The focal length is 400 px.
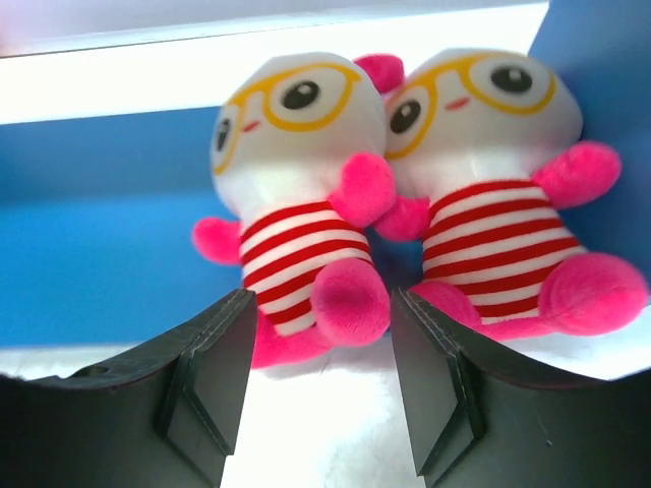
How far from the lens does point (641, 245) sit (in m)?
0.194

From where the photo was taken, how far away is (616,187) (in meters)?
0.209

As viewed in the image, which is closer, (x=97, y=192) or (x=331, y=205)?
(x=331, y=205)

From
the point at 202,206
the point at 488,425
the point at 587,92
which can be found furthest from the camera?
the point at 202,206

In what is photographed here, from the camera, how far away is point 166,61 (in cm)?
38.4

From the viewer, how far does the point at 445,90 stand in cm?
22.6

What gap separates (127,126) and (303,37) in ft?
0.605

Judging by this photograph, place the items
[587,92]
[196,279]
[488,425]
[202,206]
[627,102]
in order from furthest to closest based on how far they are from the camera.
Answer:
[202,206]
[196,279]
[587,92]
[627,102]
[488,425]

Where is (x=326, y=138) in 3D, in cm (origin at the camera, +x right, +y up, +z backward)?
(0.1, 5.6, -21.4)

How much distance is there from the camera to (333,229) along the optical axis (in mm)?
205

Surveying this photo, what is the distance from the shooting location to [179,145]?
0.330 meters

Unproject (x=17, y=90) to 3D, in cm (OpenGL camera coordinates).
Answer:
(-29.5, 14.7, -38.2)

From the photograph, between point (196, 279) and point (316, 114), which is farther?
point (196, 279)

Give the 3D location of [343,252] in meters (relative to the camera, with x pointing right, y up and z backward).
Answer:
(0.010, -0.005, -0.200)

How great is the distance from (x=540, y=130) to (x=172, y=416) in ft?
0.734

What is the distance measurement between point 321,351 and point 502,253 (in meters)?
0.104

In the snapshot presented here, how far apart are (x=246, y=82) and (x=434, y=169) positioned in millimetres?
127

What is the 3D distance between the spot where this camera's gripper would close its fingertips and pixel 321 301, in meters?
0.028

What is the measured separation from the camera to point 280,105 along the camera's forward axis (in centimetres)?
22.2

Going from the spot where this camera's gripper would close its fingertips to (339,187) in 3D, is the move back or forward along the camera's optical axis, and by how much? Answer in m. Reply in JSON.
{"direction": "forward", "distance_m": 0.058}

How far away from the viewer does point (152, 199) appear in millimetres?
310

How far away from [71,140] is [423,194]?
0.302 m

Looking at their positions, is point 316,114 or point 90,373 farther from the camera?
point 316,114

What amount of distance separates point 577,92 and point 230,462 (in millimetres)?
306

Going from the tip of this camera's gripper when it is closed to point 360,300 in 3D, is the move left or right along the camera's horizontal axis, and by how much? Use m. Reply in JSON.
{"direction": "right", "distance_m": 0.019}

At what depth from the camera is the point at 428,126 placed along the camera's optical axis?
22.6cm

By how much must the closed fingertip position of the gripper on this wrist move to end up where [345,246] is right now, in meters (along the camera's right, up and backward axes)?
(0.014, 0.017, -0.052)
